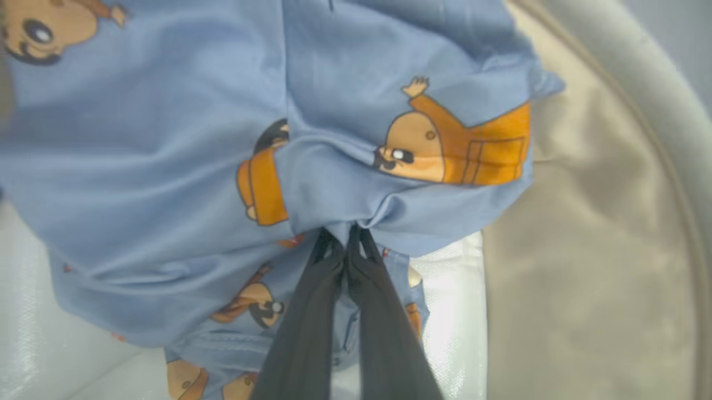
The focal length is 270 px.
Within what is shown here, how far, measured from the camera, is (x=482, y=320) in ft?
0.452
